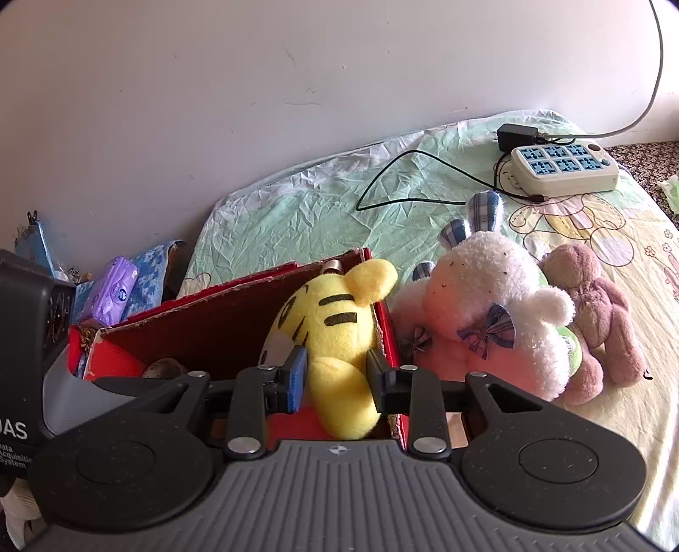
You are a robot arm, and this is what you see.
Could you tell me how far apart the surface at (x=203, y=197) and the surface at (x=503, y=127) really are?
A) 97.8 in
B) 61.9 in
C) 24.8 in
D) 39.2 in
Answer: C
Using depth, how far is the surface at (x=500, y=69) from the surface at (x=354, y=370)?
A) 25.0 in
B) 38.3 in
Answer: A
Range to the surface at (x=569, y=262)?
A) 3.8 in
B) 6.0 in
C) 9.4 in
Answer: C
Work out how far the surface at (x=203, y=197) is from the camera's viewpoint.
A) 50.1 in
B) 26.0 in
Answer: B
